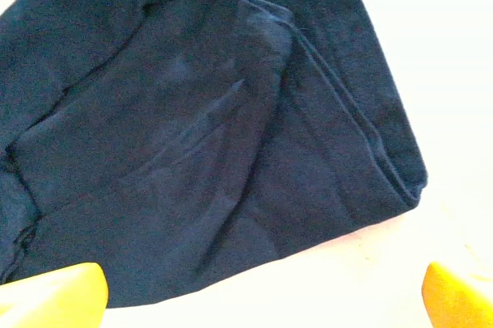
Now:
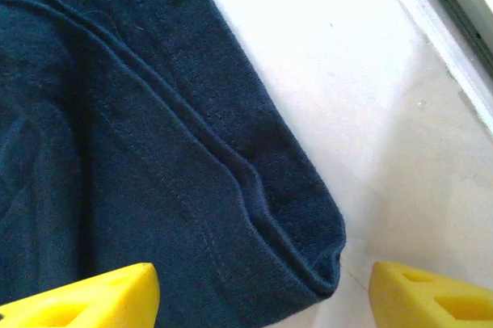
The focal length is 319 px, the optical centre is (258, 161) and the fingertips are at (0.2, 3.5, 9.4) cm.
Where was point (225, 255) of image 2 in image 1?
[350, 177]
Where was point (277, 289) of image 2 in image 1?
[382, 197]
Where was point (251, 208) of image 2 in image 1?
[374, 151]
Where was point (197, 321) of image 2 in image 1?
[322, 217]
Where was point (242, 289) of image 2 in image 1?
[358, 197]
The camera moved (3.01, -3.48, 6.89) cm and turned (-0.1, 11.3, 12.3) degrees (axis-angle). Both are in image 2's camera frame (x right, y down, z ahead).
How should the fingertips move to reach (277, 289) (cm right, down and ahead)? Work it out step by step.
Same point in image 1: (382, 197)
Lens distortion: small
Without the rotation = (382, 197) rotated by (0.1, -11.3, -12.3) degrees = (319, 175)
Parallax in y = 175 − 289 = -114 px
Pixels from centre = 175 − 161 = 14 px
Depth = (focal length × move down − pixels from centre × move ahead) / parallax = (319 × (-3.48) − 14 × 6.89) / (-114) = (-1110.12 − 96.46) / (-114) = -1206.58 / (-114) = 10.6 cm
Right of the camera = (x − centre x) × depth / focal length = (277 − 258) × 10.6 / 319 = 0.6 cm
Down from the camera = (y − centre y) × depth / focal length = (289 − 161) × 10.6 / 319 = 4.3 cm
Offset = (right, down, depth) − fingertips = (0.6, 4.3, 10.6) − (0.2, 3.5, 9.4) = (0.4, 0.8, 1.2) cm
Between the fingers? maybe
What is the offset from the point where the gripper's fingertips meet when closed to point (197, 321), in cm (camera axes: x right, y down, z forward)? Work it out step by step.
Same point in image 1: (322, 217)
Lens distortion: small
Without the rotation = (322, 217) rotated by (0.1, -11.3, -12.3) degrees = (269, 207)
Parallax in y = 207 − 321 = -114 px
Pixels from centre = 207 − 161 = 46 px
Depth = (focal length × move down − pixels from centre × move ahead) / parallax = (319 × (-3.48) − 46 × 6.89) / (-114) = (-1110.12 − 316.94) / (-114) = -1427.06 / (-114) = 12.5 cm
Right of the camera = (x − centre x) × depth / focal length = (197 − 258) × 12.5 / 319 = -2.4 cm
Down from the camera = (y − centre y) × depth / focal length = (321 − 161) × 12.5 / 319 = 6.3 cm
Offset = (right, down, depth) − fingertips = (-2.4, 6.3, 12.5) − (0.2, 3.5, 9.4) = (-2.6, 2.8, 3.1) cm
Between the fingers? no
